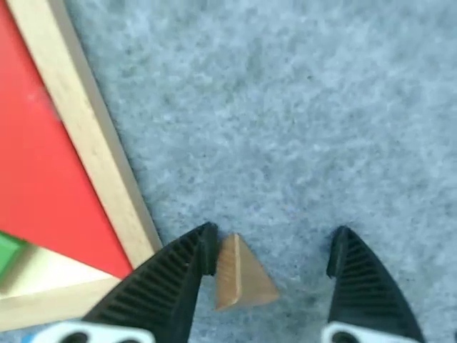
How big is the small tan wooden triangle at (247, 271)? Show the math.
True size ≈ 2.0 cm
Endpoints: (247, 245), (247, 306)
Apparent size = 306 − 245 = 61 px
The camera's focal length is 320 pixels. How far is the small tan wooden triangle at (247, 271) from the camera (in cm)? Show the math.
Distance from the camera = focal length × true size ÷ apparent size = 320 × 2.0 ÷ 61 = 10.5 cm
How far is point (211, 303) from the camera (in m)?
0.129
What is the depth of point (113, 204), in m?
0.099
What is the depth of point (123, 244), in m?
0.106
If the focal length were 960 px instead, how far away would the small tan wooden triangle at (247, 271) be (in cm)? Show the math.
Distance from the camera = focal length × true size ÷ apparent size = 960 × 2.0 ÷ 61 = 31.5 cm
